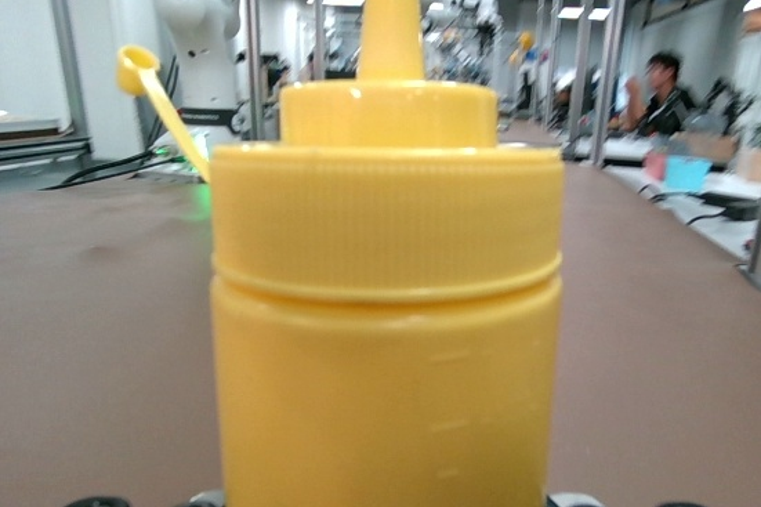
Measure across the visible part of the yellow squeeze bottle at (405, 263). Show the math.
True size ≈ 5.7 cm
Edge pixels: (214, 263), (558, 263)
Size in pixels = 558 − 214 = 344 px
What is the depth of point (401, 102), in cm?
8.3
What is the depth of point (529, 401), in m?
0.090
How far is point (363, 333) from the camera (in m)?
0.077
